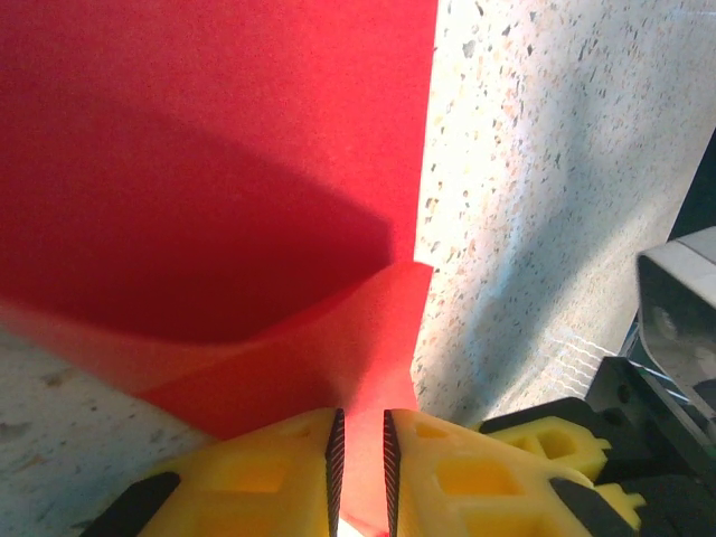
Tell me the distance from the viewpoint to the point at (398, 365).
a. 10.8 centimetres
b. 6.0 centimetres

a. 10.8 centimetres

Which is further off, the point at (465, 110) or the point at (138, 399)?
a. the point at (465, 110)
b. the point at (138, 399)

a. the point at (465, 110)

How long would a straight line from the point at (490, 309) to the point at (398, 365) be?
a. 1.7 centimetres
b. 5.6 centimetres
c. 3.1 centimetres
d. 10.1 centimetres

b. 5.6 centimetres

Judge whether the point at (490, 309) lies more than 7 centimetres away from the camera.
a. No
b. Yes

b. Yes

